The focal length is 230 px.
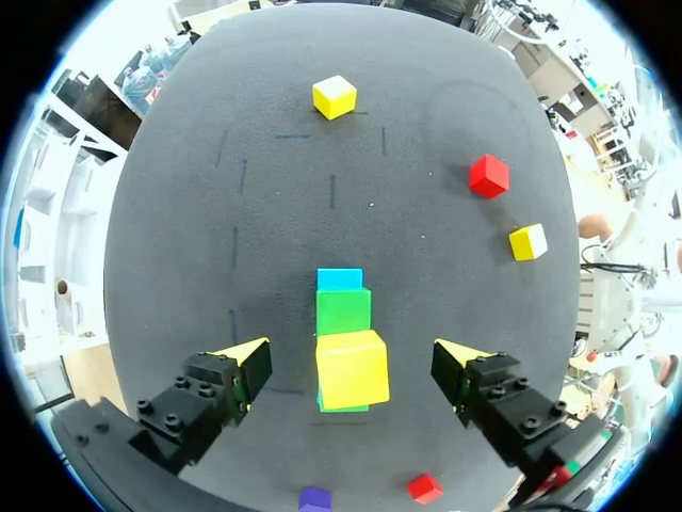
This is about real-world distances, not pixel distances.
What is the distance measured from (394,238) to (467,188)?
99 millimetres

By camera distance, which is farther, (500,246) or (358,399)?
(500,246)

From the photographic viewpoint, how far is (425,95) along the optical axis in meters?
0.205

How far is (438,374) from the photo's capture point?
0.095 metres

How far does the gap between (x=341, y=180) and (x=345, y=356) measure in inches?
5.80

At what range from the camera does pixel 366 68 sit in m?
0.203

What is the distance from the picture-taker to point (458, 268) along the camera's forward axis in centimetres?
19.1

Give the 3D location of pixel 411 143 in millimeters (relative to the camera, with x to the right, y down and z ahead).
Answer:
(61, -117, 197)

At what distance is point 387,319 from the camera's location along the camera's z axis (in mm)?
182

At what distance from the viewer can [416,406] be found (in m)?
0.178

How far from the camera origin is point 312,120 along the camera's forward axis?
19.0 cm

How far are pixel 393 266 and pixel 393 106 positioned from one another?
0.570 ft

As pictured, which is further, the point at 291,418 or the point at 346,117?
the point at 346,117

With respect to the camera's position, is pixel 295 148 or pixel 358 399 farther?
pixel 295 148

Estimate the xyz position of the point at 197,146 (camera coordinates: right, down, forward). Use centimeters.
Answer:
(-16.5, -12.3, 17.7)

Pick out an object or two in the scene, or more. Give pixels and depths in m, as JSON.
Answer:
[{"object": "green cubes", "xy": [343, 312], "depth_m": 0.120}, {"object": "placed yellow cube", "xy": [352, 368], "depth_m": 0.089}]

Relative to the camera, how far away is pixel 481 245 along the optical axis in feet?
0.639
